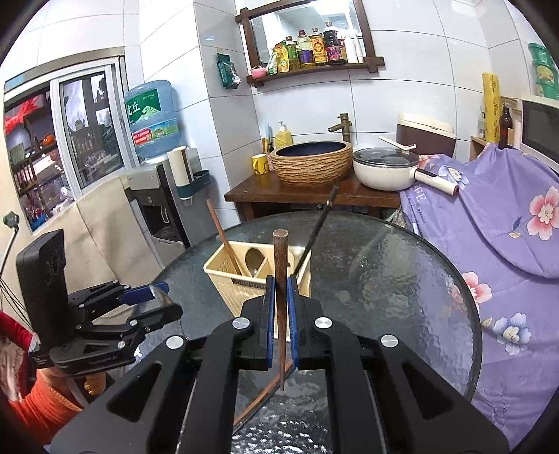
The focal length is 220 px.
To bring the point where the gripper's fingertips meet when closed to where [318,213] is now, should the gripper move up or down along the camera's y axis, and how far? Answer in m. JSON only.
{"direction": "up", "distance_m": 0.075}

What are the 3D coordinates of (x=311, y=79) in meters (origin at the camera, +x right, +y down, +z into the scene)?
(0.177, -0.805, 0.979)

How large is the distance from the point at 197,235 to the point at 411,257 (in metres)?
1.005

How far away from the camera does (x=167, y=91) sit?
0.800 m

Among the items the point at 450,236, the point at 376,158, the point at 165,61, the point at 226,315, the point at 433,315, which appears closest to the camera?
the point at 433,315

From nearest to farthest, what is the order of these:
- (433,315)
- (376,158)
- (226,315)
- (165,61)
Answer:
(433,315) < (226,315) < (376,158) < (165,61)

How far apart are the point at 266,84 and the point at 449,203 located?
3.727ft

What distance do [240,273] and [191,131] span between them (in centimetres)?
93.5

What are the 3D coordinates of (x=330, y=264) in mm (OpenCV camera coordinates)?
(120, 91, 485)

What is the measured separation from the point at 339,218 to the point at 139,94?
101.5 cm

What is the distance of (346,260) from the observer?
487mm

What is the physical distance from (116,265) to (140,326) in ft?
3.695

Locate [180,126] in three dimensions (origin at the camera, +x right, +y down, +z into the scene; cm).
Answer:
(-53.1, -53.8, 99.1)

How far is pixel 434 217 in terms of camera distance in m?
0.609

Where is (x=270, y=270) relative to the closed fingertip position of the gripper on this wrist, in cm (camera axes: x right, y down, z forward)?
(-1.4, 3.3, 19.9)

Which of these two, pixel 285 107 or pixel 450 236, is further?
pixel 285 107

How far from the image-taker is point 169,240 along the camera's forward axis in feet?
3.500

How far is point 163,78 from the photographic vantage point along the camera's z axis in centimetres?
86.0

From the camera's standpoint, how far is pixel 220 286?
0.300 m

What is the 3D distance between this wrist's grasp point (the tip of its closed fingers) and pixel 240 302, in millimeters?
202

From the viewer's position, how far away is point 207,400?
0.141 feet

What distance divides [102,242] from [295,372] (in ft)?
3.679

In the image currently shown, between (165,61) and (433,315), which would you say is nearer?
(433,315)

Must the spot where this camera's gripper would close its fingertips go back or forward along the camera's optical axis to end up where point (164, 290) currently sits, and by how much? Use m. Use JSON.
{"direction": "forward", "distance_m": 0.077}

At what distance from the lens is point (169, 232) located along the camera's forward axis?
1087 millimetres

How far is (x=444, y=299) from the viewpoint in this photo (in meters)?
0.314

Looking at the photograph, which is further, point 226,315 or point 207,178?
point 207,178
